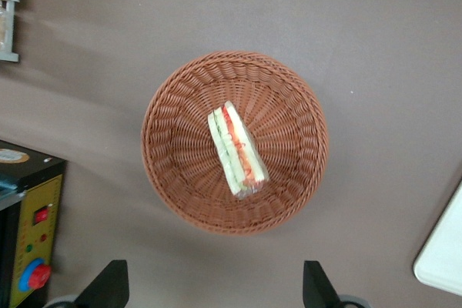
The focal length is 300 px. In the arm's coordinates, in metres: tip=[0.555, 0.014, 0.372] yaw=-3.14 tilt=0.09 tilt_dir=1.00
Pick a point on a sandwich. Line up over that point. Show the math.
Sandwich: at (237, 152)
Where the gripper would land: (239, 162)
Gap right in the image ~ -0.004 m
Gap up in the image ~ 0.011 m
Image right, in the arm's axes = (cos(yaw), sin(yaw)) = (cos(-3.14), sin(-3.14)) = (-1.000, -0.002)
Image up, in the arm's axes = (-sin(yaw), cos(yaw)) = (0.002, -1.000)
Move = gap right * image right + gap up * image up = -0.004 * (-1.000, -0.002) + 0.011 * (0.002, -1.000) = (0.004, -0.011) m
Target = tip + move = (0.555, 0.014) + (0.004, -0.011) = (0.559, 0.003) m
Length of the move = sqrt(0.004**2 + (-0.011)**2) = 0.012 m
Already lined up (within 0.02 m)? 0.012 < 0.02, so yes
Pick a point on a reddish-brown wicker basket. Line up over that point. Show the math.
Reddish-brown wicker basket: at (169, 135)
Where the gripper would land: (239, 162)
Gap right in the image ~ -0.124 m
Gap up in the image ~ 0.026 m
Image right, in the arm's axes = (cos(yaw), sin(yaw)) = (cos(-3.14), sin(-3.14)) = (-1.000, -0.002)
Image up, in the arm's axes = (-sin(yaw), cos(yaw)) = (0.002, -1.000)
Move = gap right * image right + gap up * image up = -0.124 * (-1.000, -0.002) + 0.026 * (0.002, -1.000) = (0.124, -0.026) m
Target = tip + move = (0.555, 0.014) + (0.124, -0.026) = (0.679, -0.012) m
Length of the move = sqrt(0.124**2 + (-0.026)**2) = 0.127 m
Already lined up (within 0.02 m)? 0.127 >= 0.02, so no
